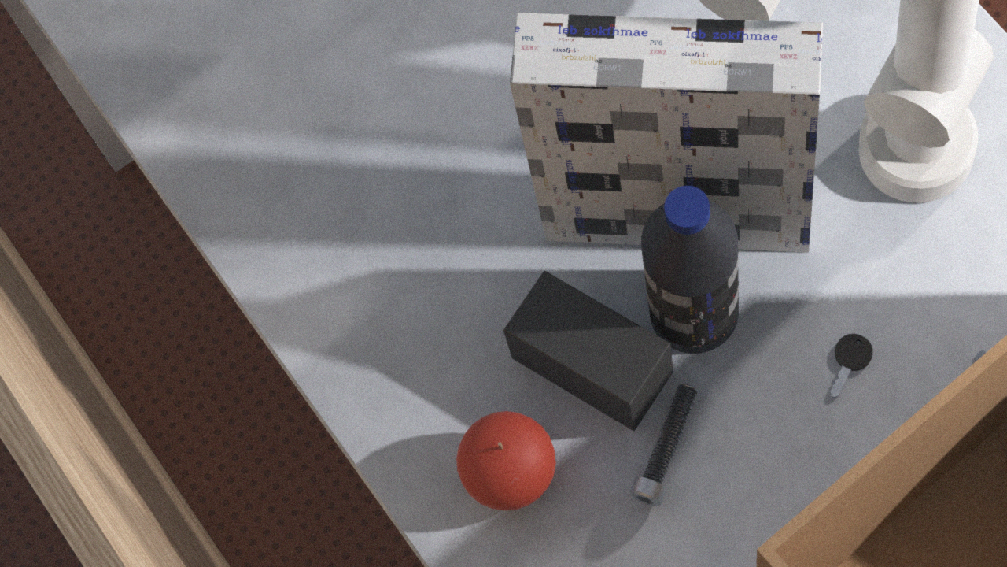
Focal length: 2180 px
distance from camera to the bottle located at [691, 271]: 1.48 m
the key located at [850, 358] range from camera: 1.61 m
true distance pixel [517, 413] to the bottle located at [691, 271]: 0.18 m
